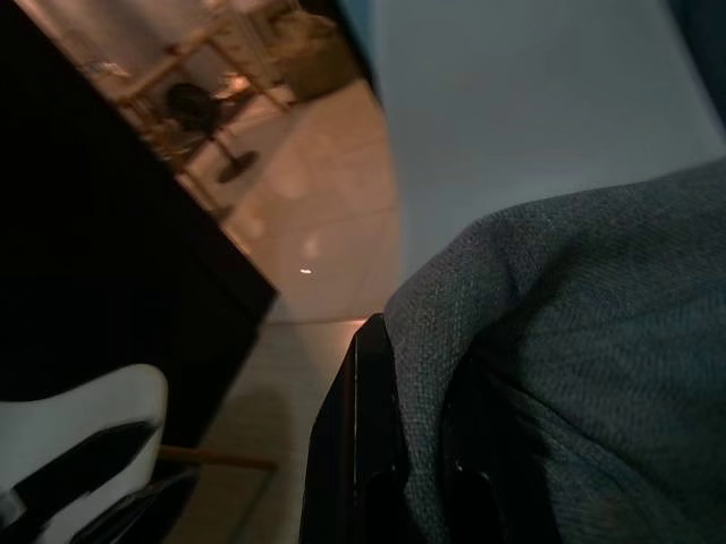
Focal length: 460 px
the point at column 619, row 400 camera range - 86 mm
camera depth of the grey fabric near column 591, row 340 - 90 mm
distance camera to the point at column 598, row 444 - 83 mm
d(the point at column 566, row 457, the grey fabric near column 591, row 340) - 23 mm
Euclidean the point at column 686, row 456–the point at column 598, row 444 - 16 mm
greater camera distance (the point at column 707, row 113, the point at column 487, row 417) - the point at column 707, row 113
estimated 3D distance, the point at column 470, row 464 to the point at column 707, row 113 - 641 mm
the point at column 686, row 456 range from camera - 83 mm
